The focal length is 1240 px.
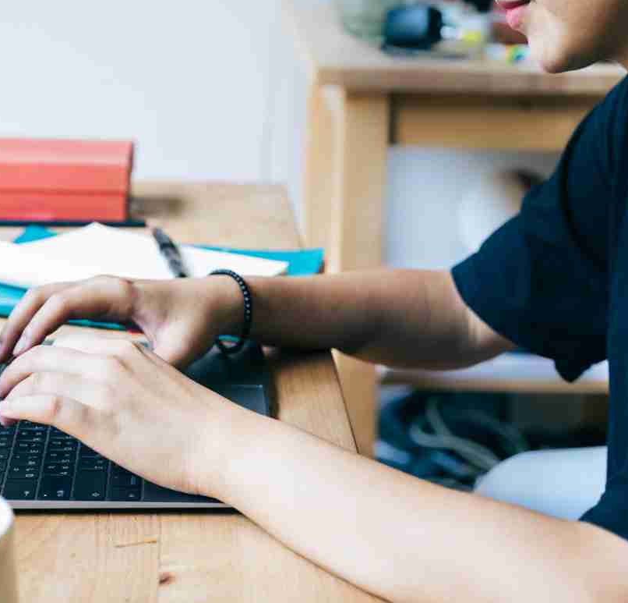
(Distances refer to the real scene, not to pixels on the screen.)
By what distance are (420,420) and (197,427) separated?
1743mm

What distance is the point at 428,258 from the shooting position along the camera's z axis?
236 cm

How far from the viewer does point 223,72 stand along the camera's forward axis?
2264mm

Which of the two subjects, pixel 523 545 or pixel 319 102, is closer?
pixel 523 545

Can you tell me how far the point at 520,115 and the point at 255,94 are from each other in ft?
2.32

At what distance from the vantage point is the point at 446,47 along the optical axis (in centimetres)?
179

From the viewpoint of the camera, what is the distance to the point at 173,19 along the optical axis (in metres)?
2.22

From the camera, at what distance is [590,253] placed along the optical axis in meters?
1.08

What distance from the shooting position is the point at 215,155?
2.31m

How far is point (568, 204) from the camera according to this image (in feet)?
3.54

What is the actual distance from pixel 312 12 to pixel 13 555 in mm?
1686

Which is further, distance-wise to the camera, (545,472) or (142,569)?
(545,472)

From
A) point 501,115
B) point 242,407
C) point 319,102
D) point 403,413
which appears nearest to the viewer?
point 242,407

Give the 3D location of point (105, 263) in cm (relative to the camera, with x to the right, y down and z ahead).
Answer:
(-19, -3, 113)

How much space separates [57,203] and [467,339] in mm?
484

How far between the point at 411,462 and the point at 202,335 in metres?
1.39

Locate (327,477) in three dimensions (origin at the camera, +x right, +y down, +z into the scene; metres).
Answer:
(0.01, 0.10, 0.67)

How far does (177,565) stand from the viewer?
0.64m

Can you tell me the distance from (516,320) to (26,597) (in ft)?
1.98

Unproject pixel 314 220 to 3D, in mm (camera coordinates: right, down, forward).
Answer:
(1, -136, 2076)

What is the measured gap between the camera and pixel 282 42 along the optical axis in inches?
88.5

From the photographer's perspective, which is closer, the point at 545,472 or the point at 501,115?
the point at 545,472

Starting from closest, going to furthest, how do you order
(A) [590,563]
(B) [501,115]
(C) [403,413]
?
(A) [590,563] → (B) [501,115] → (C) [403,413]
